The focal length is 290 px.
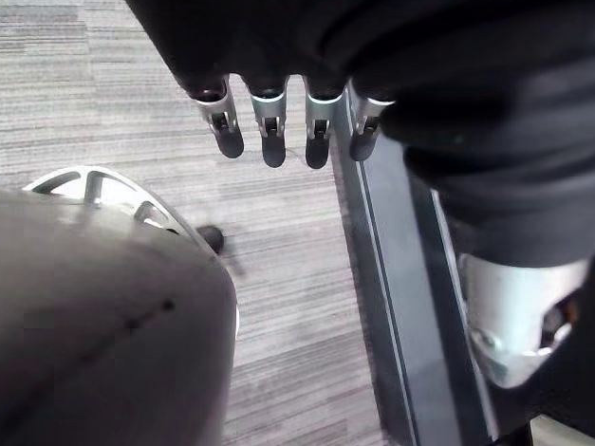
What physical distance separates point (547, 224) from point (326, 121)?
0.105 metres

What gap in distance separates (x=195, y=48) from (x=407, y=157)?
0.206ft

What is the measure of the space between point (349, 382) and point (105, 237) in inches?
24.67

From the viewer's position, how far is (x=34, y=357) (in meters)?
0.068

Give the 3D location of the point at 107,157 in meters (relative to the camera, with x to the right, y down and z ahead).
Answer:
(-0.341, -0.119, 0.535)

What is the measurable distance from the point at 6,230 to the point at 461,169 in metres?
0.151

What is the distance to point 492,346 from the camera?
8.8 cm

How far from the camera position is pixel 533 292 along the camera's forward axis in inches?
2.85

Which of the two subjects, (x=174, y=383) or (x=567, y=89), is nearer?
(x=567, y=89)

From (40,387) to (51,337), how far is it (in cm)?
1.4

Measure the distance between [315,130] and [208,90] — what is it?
0.062 m

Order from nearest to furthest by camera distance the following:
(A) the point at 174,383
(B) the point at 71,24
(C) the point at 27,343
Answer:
1. (C) the point at 27,343
2. (A) the point at 174,383
3. (B) the point at 71,24

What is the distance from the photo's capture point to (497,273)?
74 millimetres

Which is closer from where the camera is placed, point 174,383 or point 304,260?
point 174,383

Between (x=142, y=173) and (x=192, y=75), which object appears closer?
(x=192, y=75)

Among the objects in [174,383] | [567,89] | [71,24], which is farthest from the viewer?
[71,24]

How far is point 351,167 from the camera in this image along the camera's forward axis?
22.02 inches

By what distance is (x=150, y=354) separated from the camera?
3.60 inches

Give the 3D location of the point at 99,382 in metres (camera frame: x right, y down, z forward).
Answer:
(-0.050, 0.041, 0.074)

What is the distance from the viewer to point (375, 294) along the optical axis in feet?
1.848

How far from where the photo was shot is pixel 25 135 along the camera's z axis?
1.649 ft

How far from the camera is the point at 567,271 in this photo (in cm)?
6.7

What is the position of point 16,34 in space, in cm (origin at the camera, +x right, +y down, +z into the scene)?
(-48.1, -32.2, 50.4)
